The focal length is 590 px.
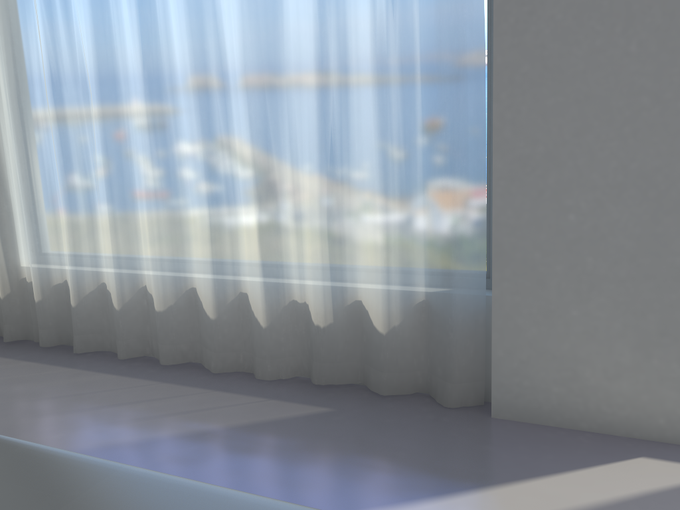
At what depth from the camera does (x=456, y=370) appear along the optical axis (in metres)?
2.59

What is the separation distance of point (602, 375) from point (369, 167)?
128cm

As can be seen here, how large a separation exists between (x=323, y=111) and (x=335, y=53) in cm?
25

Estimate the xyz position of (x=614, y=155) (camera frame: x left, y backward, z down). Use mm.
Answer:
(-1004, -2154, -363)

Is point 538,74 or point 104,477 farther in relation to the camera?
point 538,74

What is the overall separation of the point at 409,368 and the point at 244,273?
972mm

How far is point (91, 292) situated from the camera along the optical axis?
3.48 meters

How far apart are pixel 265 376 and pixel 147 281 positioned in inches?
35.2

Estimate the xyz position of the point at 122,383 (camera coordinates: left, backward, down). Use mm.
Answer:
(1139, -3083, 673)

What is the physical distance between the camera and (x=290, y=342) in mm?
2986

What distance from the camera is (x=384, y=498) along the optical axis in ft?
6.52

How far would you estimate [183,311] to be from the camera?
127 inches

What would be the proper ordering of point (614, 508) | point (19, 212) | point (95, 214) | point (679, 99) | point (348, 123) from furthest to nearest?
point (19, 212) > point (95, 214) > point (348, 123) > point (679, 99) > point (614, 508)

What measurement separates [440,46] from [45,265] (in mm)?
2664

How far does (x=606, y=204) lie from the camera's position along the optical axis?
2194 mm

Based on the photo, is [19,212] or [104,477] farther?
[19,212]

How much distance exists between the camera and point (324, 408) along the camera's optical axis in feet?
8.81

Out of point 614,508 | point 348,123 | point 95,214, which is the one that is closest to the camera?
point 614,508

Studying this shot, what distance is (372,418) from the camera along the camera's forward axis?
2.58 m

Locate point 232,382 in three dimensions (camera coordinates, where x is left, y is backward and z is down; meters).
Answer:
(0.55, -3.03, 0.66)

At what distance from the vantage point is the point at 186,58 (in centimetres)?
288

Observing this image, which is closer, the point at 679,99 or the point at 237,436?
the point at 679,99

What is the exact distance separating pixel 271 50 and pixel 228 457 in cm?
179
